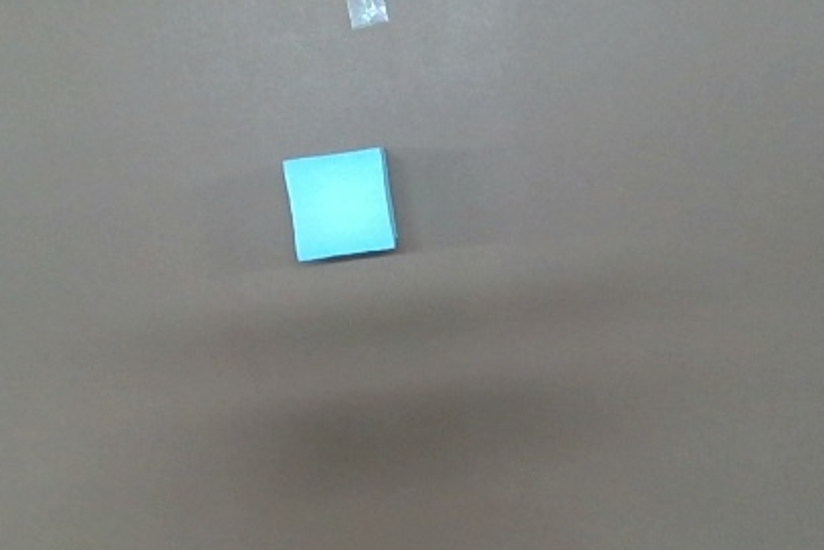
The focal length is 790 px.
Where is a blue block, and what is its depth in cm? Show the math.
Location: (340, 195)
Endpoints: (333, 155), (347, 255)
Size in the image = √((347 − 333)² + (255 − 155)²) = 101 px
True size ≈ 6.0 cm
Distance from the camera = focal length × true size ÷ size in the image = 790 × 6.0 ÷ 101 = 46.9 cm
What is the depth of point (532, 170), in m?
0.517
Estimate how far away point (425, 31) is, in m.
0.501
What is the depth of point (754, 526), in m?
0.559
